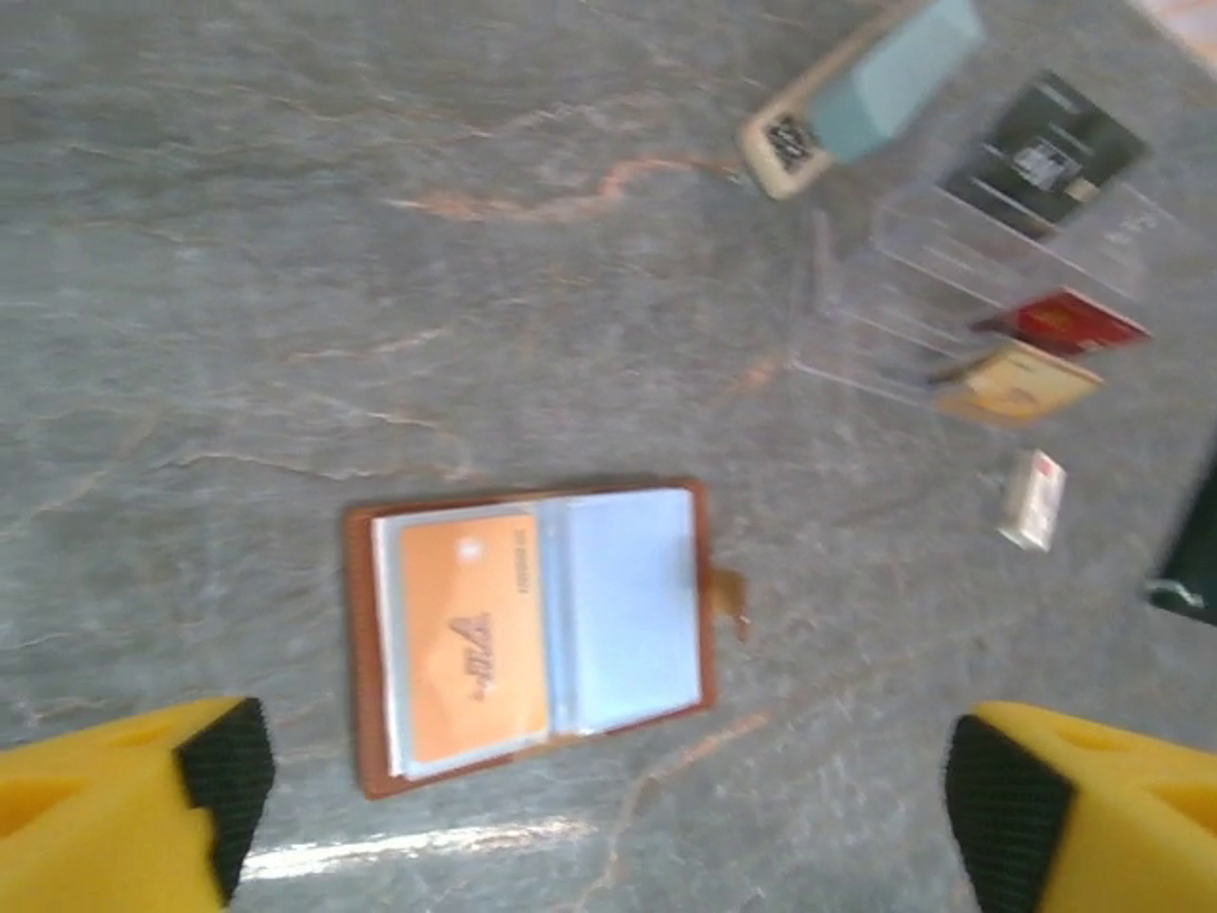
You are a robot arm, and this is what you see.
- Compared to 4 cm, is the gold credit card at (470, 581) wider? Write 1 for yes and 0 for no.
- 1
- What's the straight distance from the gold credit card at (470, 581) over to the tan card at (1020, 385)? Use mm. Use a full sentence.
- The 3D distance between the gold credit card at (470, 581) and the tan card at (1020, 385) comes to 327 mm.
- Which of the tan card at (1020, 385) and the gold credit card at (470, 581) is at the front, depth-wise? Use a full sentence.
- Depth-wise, of the tan card at (1020, 385) and the gold credit card at (470, 581), the nearer is the gold credit card.
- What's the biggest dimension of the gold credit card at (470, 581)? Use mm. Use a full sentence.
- Along its longest axis, the gold credit card at (470, 581) measures 86 mm.
